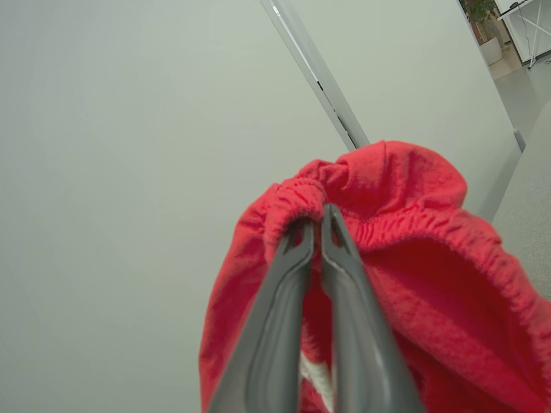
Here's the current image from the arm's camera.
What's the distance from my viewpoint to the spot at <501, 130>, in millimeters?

1145

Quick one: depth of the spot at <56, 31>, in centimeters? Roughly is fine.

43

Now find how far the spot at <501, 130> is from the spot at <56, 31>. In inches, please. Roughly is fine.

61

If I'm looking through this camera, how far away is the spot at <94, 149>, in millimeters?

440

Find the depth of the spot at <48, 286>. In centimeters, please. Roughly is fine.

40

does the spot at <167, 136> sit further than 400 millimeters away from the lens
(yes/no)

Yes.

